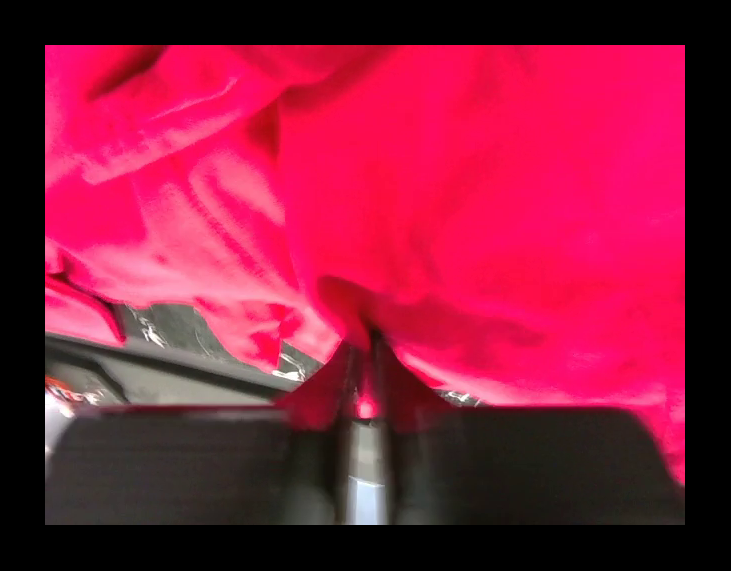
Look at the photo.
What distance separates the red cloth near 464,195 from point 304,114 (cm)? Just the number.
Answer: 4.7
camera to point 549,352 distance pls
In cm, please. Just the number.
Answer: 13.3
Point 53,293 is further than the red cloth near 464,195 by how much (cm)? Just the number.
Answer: 10.5
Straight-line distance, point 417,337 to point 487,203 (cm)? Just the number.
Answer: 5.0
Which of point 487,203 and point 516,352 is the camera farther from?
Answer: point 516,352
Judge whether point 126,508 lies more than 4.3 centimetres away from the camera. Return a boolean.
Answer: False
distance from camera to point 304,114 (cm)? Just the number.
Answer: 9.9
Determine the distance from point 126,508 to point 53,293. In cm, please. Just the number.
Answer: 23.8
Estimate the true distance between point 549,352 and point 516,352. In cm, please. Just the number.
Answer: 1.1
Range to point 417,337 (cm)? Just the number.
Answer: 13.2
